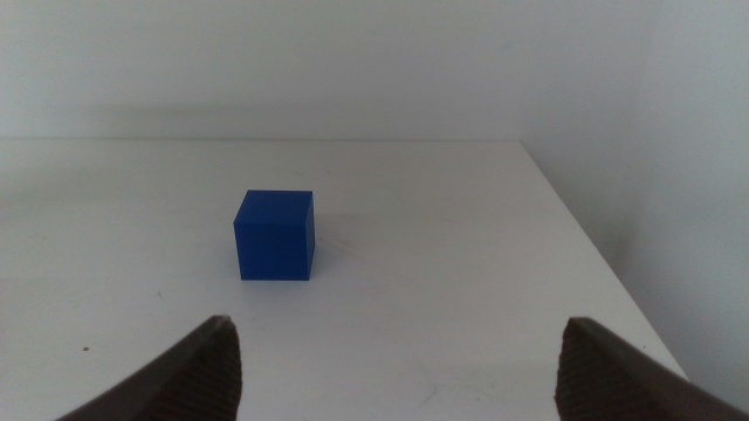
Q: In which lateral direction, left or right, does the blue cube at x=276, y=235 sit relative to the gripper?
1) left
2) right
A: 1
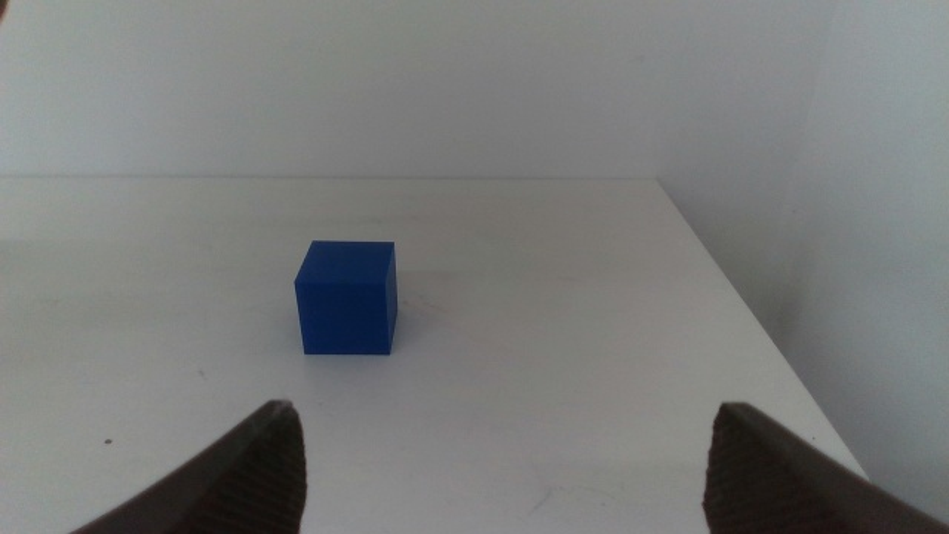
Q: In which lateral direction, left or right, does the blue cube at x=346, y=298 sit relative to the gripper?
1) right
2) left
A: 2
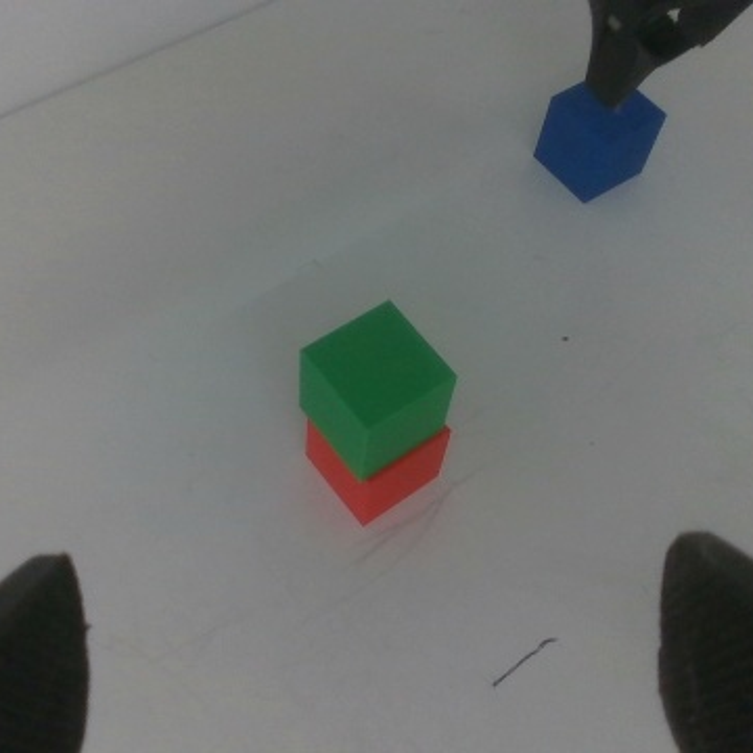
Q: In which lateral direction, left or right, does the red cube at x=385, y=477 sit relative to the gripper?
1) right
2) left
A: 1
